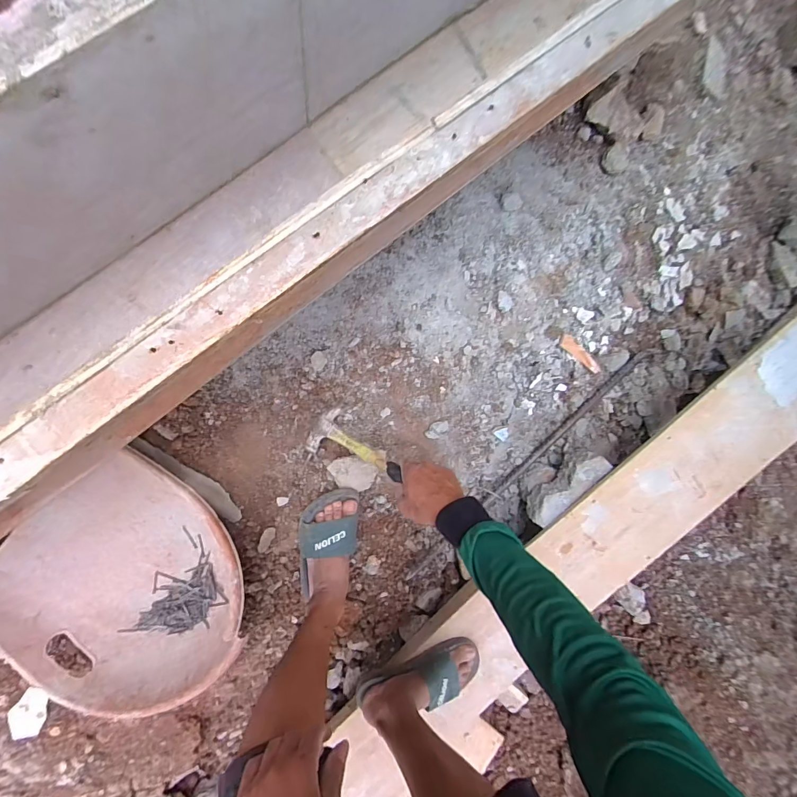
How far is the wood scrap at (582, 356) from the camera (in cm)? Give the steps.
Opposite edges: (561, 337), (599, 373)
Real span ≈ 12.1 cm
Span in pixels = √((599 − 561)² + (373 − 337)²) = 52 px
Focal length ≈ 410 px
Depth = focal length × real span ÷ span in pixels = 410 × 12.1 ÷ 52 = 95.4 cm
